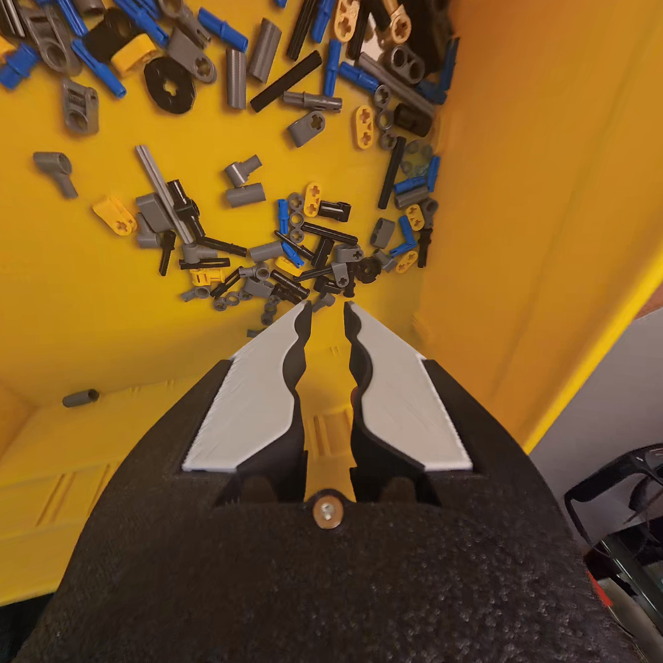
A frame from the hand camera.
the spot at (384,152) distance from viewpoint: 5 in
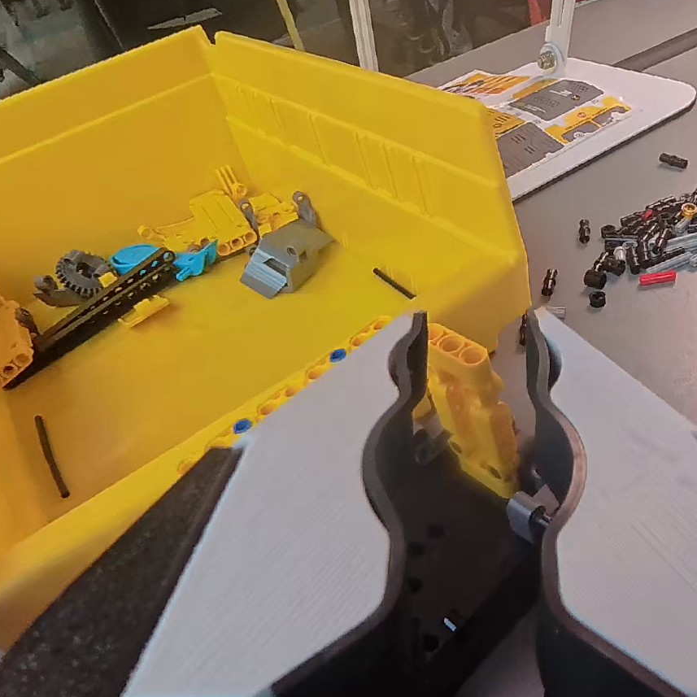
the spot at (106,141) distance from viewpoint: 17 in
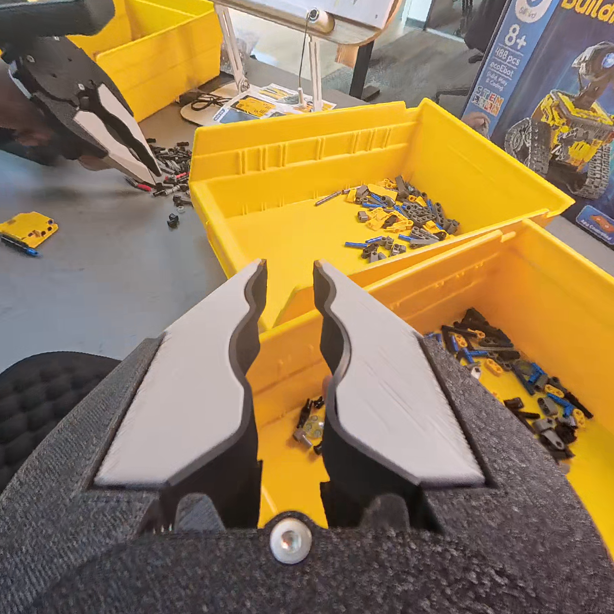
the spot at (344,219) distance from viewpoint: 17 in
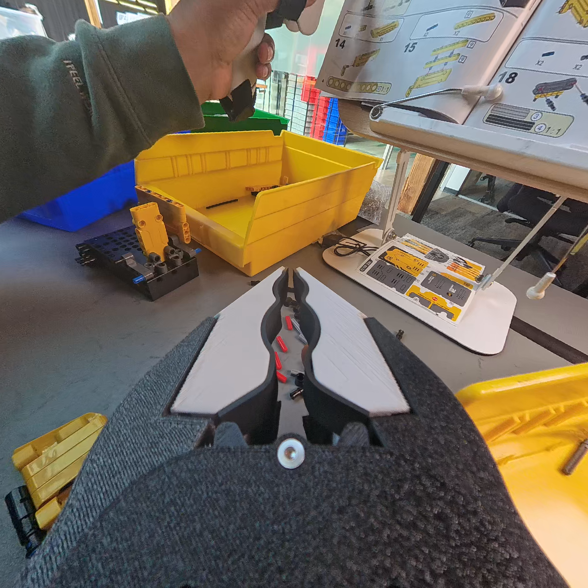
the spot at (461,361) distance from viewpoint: 9 in
